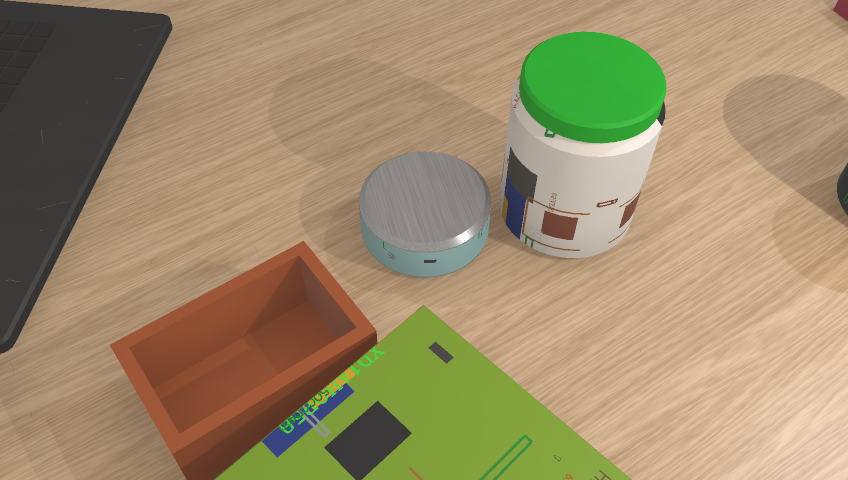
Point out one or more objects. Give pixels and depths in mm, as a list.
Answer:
- jar (580, 142): 456 mm
- bin (243, 356): 487 mm

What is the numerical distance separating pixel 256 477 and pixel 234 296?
11.3 cm

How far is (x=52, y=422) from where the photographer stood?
46.4 cm

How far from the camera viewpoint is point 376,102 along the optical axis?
0.63 meters

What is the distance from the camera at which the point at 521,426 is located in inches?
15.95

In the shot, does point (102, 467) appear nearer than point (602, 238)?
Yes

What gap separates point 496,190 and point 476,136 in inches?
2.14

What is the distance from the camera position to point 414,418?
16.04 inches

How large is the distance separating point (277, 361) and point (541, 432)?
0.17 m

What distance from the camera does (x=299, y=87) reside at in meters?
0.64

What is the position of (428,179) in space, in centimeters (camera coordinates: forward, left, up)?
(53.2, -0.3, 3.9)

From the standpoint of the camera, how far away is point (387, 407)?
0.41 m

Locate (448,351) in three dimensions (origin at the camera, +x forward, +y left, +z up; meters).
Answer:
(0.431, -0.013, -0.058)

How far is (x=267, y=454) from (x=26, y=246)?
24.2cm

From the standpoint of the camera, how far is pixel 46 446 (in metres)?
0.46

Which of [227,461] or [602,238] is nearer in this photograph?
[227,461]

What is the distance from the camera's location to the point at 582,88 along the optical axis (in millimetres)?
461

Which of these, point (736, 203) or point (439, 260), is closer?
point (439, 260)
